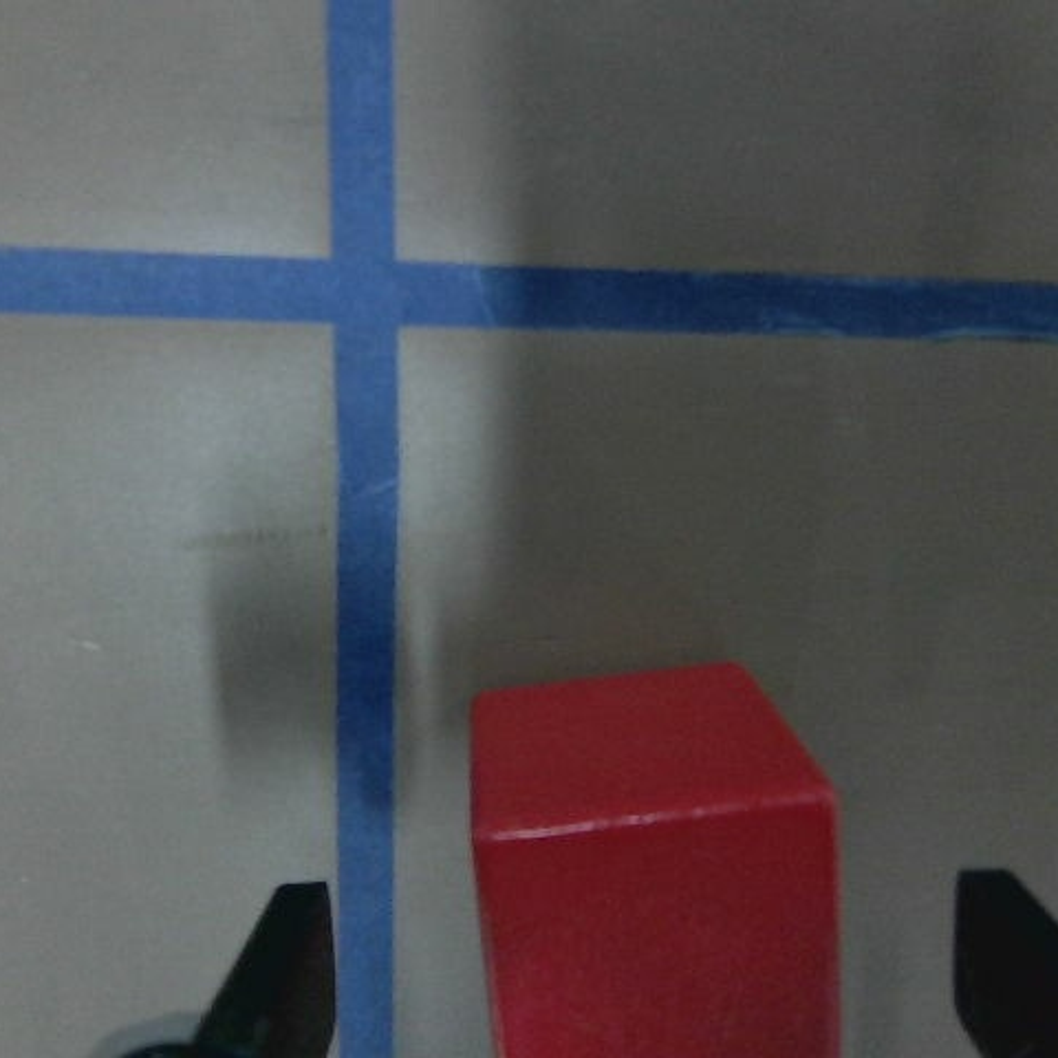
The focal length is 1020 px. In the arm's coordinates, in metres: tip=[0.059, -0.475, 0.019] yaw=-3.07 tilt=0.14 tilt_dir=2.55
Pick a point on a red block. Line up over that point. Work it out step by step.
Red block: at (655, 816)
Going straight down, the gripper lands at: (636, 899)
Gap right in the picture: about 0.000 m
Gap up in the picture: about 0.022 m
Picture right, in the arm's axes = (cos(yaw), sin(yaw)) = (cos(-3.07), sin(-3.07)) = (-0.997, -0.072)
Picture up, in the arm's axes = (-sin(yaw), cos(yaw)) = (0.072, -0.997)
Move = gap right * picture right + gap up * picture up = 0.000 * (-0.997, -0.072) + 0.022 * (0.072, -0.997) = (0.002, -0.022) m
New position = tip + move = (0.059, -0.475) + (0.002, -0.022) = (0.061, -0.497) m
Distance to move = sqrt(0.002^2 + (-0.022)^2) = 0.022 m
Already lined up (within 0.02 m)? 0.022 >= 0.02, so no
